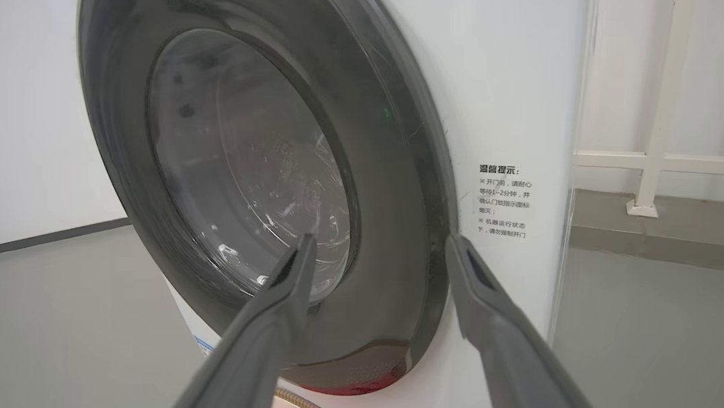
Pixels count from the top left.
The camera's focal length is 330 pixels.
As far as I can tell, the white railing @ <655, 161> is 86.0 cm from the camera.
From where the picture was taken, the point at <72, 381> is about 76.2 cm away.
Of the point at <641, 168> and the point at <703, 378>, the camera is closer to the point at <703, 378>.
The distance from the camera to the point at <682, 139> is 82.1 cm.
The depth at the point at <707, 79> is 74.5 cm.
